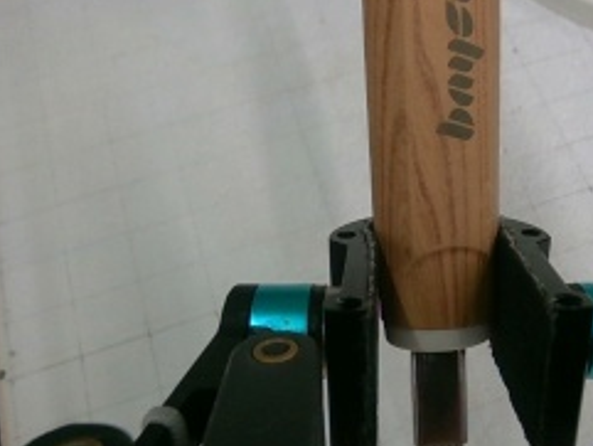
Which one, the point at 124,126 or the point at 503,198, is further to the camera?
the point at 124,126

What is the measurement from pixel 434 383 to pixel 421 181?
0.035m

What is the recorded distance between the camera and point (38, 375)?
0.185 metres

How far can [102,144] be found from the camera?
0.715ft

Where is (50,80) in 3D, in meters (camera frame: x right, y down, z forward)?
(-0.097, -0.057, 0.233)

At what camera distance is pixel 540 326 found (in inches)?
2.78

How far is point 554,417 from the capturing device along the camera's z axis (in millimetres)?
71

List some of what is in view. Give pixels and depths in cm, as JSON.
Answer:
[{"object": "whisk", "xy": [431, 121], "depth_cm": 8.4}]

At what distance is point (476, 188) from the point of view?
0.085 m

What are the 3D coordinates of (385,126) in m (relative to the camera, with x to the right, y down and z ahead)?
(0.015, -0.016, 0.090)

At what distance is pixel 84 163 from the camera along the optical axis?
215 mm

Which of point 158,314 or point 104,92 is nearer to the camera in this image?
point 158,314

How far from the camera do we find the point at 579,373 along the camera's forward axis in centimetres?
6.7

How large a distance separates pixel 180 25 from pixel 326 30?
61mm

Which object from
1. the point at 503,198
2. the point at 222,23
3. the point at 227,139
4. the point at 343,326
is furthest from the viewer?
the point at 222,23

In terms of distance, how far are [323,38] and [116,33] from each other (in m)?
0.086

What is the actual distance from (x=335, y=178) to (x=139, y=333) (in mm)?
86

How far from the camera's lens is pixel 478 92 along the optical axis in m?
0.083
